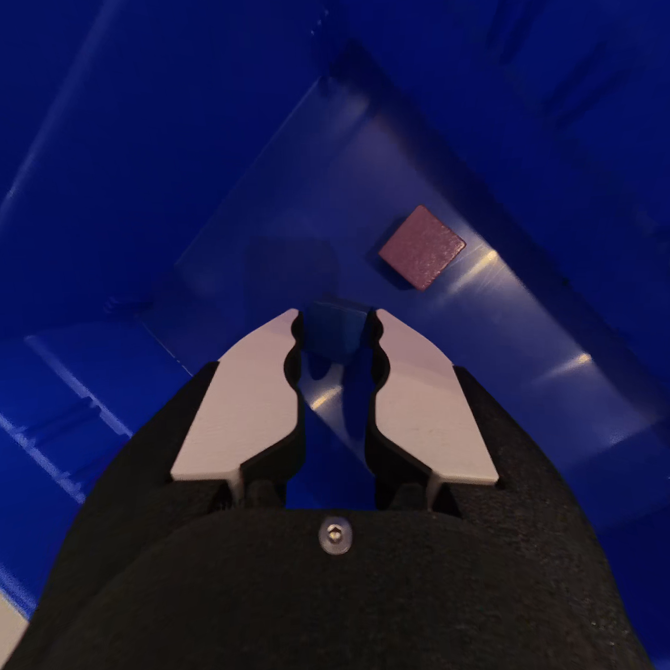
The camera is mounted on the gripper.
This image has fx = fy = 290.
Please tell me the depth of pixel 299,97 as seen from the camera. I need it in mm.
132 mm.

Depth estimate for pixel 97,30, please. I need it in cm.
7.1 cm.

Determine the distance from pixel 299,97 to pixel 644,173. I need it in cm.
13.1 cm.

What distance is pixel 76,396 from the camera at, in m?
0.131 m.

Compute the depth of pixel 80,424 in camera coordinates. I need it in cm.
12.5 cm.

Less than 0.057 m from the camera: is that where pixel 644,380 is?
Nope.

